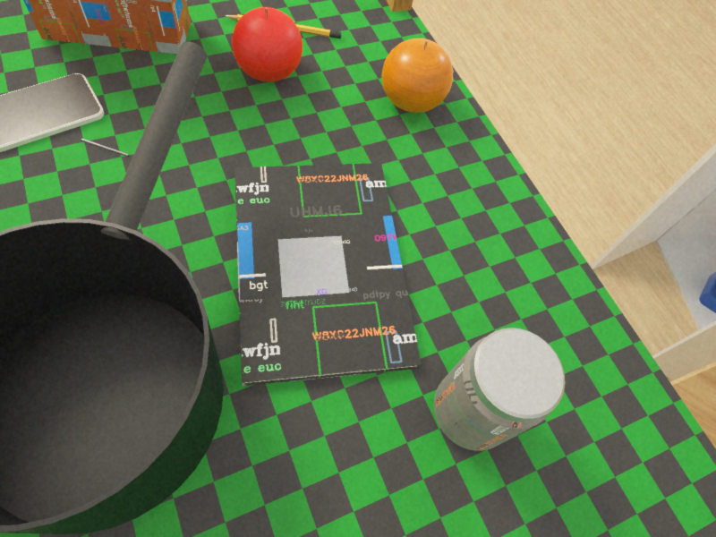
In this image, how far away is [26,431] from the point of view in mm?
407

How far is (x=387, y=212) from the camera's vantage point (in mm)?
537

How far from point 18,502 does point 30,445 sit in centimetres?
4.0

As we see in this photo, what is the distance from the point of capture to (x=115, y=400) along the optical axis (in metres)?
0.425

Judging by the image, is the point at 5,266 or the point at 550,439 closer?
the point at 5,266

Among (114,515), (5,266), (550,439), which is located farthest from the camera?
(550,439)

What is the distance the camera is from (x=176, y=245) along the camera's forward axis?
0.503 meters

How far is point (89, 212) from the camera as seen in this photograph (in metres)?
0.509

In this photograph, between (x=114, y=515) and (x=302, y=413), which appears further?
(x=302, y=413)

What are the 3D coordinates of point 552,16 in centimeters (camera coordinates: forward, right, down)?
(221.4, 81.7, -105.7)

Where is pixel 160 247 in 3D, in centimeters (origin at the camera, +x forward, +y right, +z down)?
(37.2, -13.9, -1.5)

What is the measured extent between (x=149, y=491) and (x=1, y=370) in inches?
7.18

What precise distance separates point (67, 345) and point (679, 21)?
8.968 ft

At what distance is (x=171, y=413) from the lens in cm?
42.6

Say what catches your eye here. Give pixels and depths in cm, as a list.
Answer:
- jar (498, 389): 35.3 cm
- pot (104, 354): 44.2 cm
- book (319, 275): 49.4 cm

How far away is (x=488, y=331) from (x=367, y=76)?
34.6cm

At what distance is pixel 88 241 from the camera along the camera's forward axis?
394mm

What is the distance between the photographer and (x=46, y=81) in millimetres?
570
